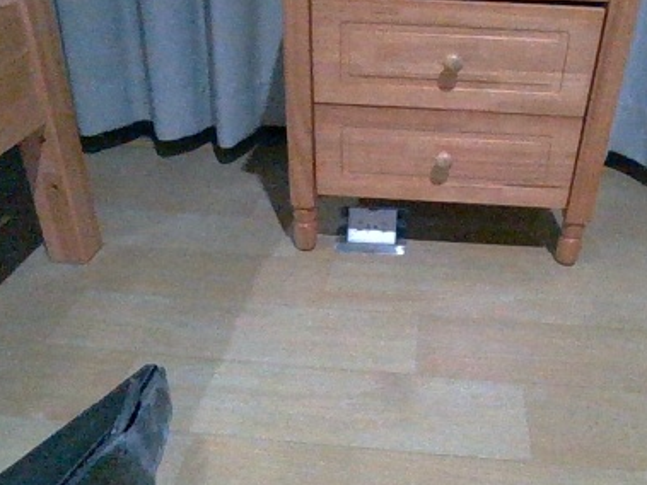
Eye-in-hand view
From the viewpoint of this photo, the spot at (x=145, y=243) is 114.1 cm away.
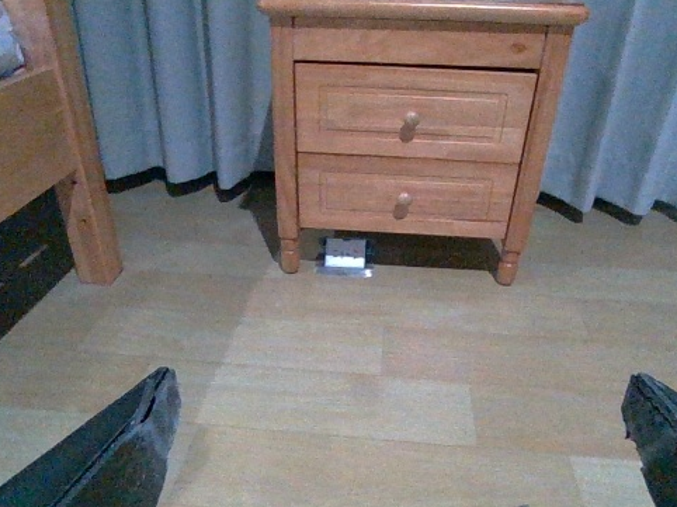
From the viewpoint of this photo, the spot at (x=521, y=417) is 78.1 cm away.
